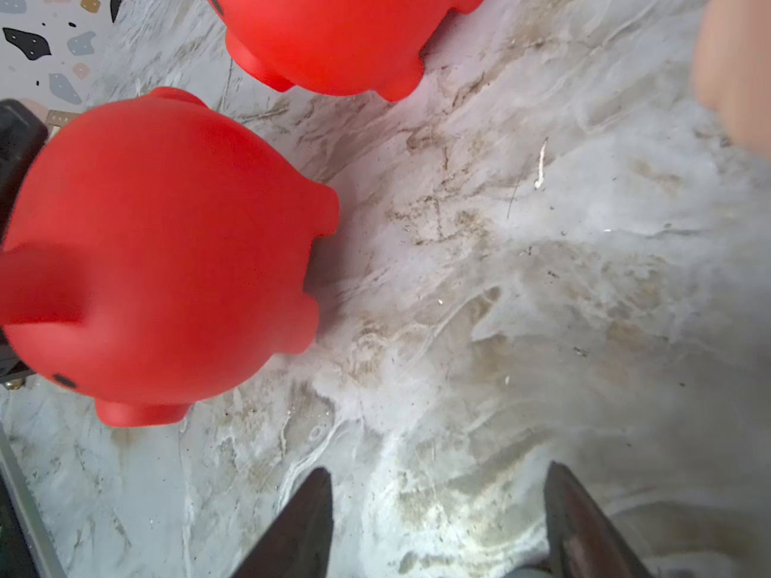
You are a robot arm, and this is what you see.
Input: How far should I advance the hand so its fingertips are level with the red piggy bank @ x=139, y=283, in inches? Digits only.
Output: 1.5
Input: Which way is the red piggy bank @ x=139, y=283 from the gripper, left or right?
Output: left
